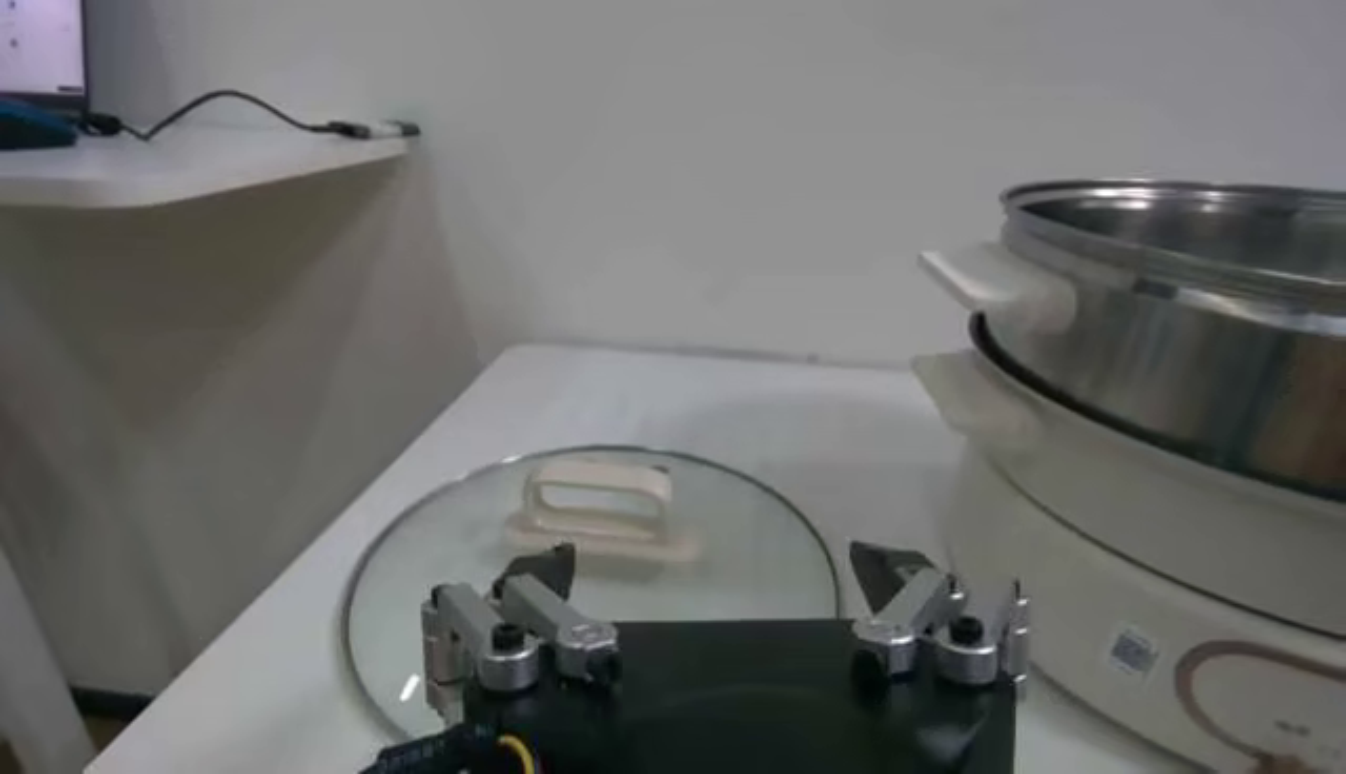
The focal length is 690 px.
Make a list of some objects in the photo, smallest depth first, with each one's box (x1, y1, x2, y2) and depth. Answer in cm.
1. stainless steel steamer pot: [921, 181, 1346, 498], 24.2 cm
2. white electric cooker: [913, 351, 1346, 772], 29.0 cm
3. glass pot lid: [341, 446, 839, 738], 39.0 cm
4. white wall shelf: [0, 126, 408, 208], 45.8 cm

